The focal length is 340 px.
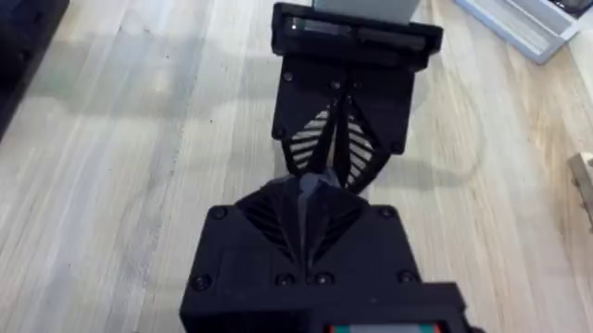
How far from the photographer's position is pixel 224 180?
0.304 metres

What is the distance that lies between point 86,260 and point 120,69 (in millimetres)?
189

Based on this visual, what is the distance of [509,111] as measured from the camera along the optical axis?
0.380 m

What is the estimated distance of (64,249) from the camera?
263 mm

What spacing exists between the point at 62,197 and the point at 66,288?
0.074 metres

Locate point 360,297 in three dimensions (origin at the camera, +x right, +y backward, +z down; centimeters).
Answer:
(1.8, -10.2, 4.1)

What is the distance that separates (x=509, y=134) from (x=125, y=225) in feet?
1.271

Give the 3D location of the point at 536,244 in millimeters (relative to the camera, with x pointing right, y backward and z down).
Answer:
(218, -313, 77)

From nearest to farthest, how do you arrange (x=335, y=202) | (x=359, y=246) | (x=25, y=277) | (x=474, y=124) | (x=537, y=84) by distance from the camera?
(x=359, y=246), (x=335, y=202), (x=25, y=277), (x=474, y=124), (x=537, y=84)

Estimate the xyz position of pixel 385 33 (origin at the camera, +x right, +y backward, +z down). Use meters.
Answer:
(0.048, -0.190, -0.072)

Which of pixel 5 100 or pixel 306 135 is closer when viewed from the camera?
pixel 306 135

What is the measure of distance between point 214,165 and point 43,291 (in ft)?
0.514

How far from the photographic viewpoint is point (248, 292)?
0.106 meters

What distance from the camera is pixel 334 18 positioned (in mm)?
189

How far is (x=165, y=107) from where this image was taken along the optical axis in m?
0.330

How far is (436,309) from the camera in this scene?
0.098 meters

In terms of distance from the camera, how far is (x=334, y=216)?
0.143 m

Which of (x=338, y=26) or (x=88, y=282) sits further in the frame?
(x=88, y=282)

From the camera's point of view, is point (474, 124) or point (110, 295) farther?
point (474, 124)

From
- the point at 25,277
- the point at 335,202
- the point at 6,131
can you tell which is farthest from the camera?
the point at 6,131

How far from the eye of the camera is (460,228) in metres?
0.311

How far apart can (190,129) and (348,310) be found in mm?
264

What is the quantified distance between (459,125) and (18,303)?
416mm
